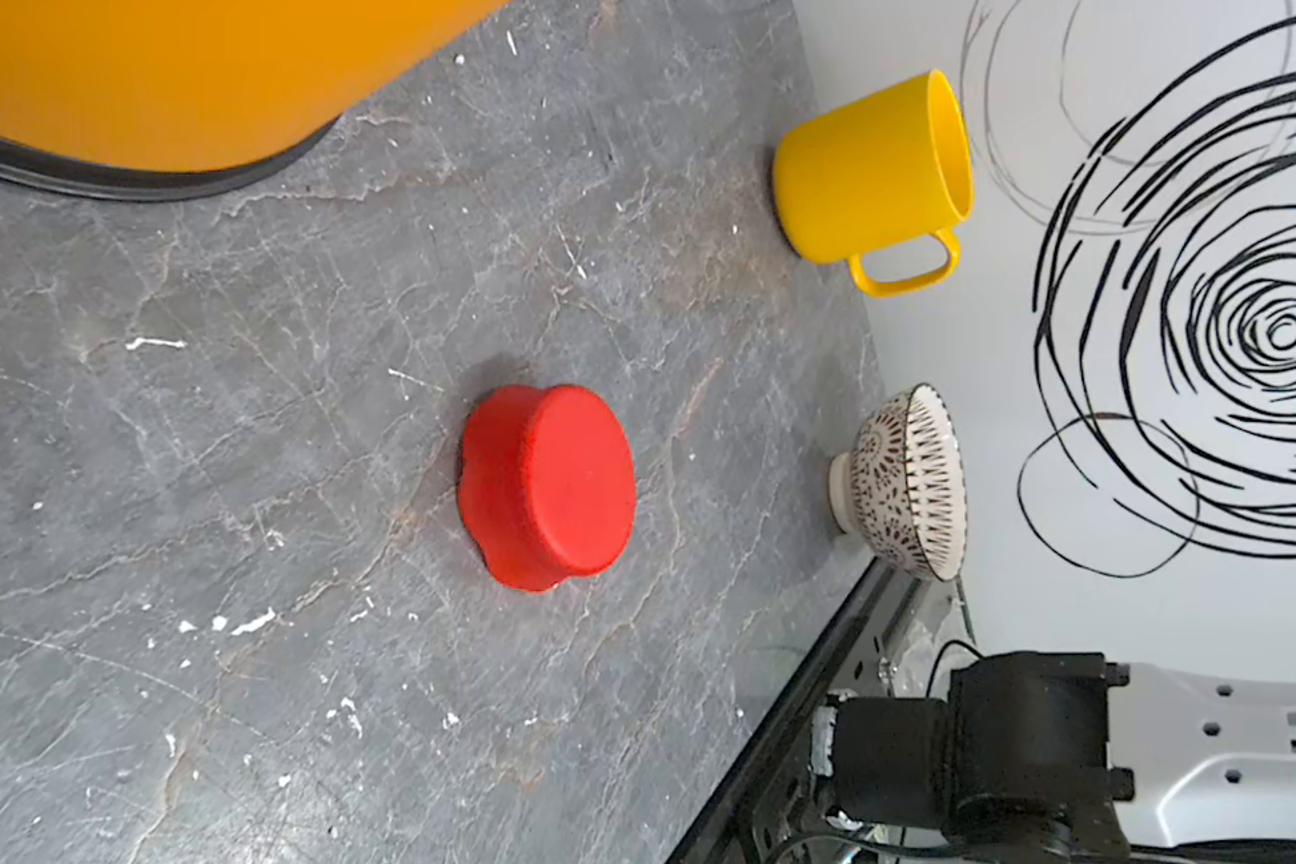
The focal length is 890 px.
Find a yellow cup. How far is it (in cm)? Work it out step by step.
Pixel: (878, 161)
Opposite edges: (787, 236), (970, 162)
Size in the image = √((970 − 787)² + (236 − 162)²) = 197 px
Real size ≈ 11.5 cm
Depth = focal length × real size ÷ size in the image = 890 × 11.5 ÷ 197 = 52.0 cm
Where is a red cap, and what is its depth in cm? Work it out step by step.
Pixel: (549, 461)
Opposite edges: (546, 389), (546, 589)
Size in the image = 589 − 389 = 200 px
Real size ≈ 6.5 cm
Depth = focal length × real size ÷ size in the image = 890 × 6.5 ÷ 200 = 28.9 cm
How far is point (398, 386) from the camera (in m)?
0.296
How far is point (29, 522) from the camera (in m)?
0.204
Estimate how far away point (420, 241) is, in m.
0.311
